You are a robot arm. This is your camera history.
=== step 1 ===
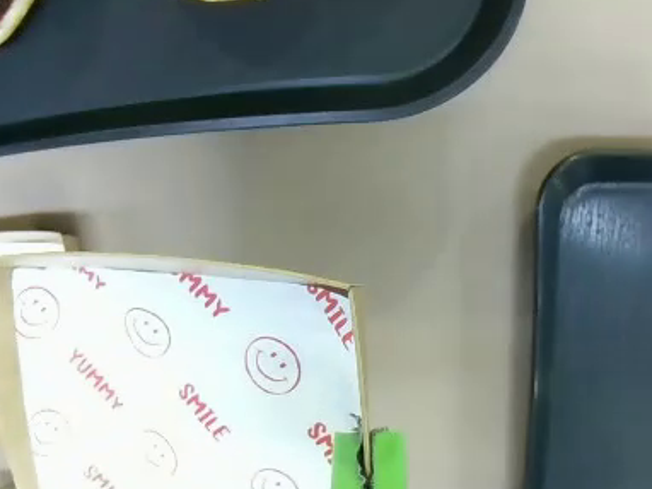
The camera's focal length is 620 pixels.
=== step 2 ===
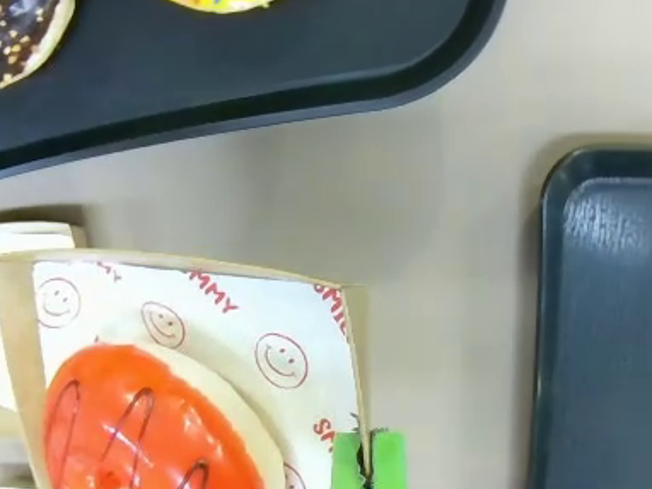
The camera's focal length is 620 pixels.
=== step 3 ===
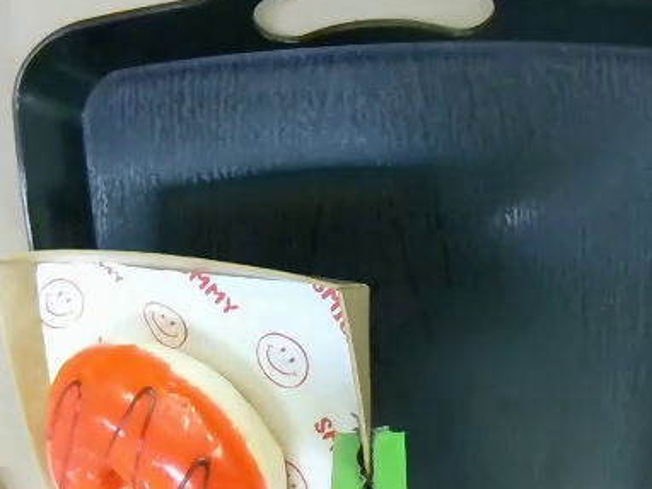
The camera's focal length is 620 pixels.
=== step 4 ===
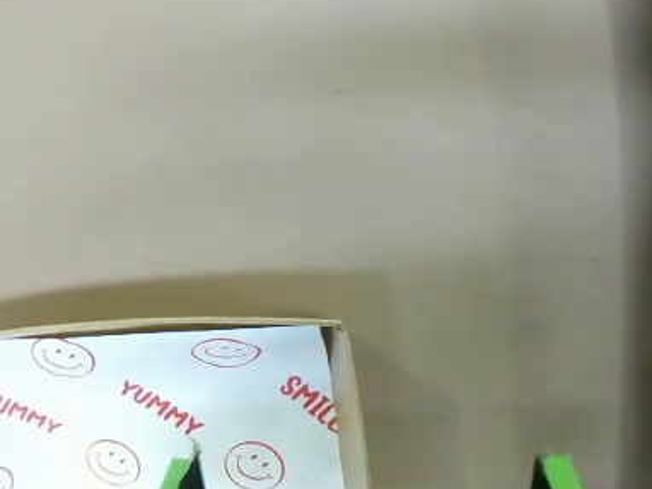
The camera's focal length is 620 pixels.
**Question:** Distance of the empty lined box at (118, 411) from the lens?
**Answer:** Approx. 0.173 m.

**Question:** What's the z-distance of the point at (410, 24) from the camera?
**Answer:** Approx. 0.145 m.

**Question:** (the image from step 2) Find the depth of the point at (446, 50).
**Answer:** Approx. 0.212 m.

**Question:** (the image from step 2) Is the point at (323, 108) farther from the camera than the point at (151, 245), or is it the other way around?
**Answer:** The point at (151, 245).

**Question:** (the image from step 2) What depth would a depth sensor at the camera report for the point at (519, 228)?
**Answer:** Approx. 0.336 m.

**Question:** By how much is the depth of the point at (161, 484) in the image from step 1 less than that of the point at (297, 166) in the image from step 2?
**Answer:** 0.170 m.

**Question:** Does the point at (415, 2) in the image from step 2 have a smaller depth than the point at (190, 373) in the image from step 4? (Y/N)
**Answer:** N.

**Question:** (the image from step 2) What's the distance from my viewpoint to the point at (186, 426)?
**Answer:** Approx. 0.154 m.

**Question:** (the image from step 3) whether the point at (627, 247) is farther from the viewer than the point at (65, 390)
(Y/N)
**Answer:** Y.

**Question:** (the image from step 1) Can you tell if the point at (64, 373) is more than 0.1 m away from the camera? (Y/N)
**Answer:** Y.

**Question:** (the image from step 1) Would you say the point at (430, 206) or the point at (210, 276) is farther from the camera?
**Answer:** The point at (430, 206).

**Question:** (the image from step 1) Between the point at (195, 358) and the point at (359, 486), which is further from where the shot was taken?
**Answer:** The point at (195, 358).

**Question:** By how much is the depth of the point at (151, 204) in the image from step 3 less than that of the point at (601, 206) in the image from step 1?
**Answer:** 0.068 m.

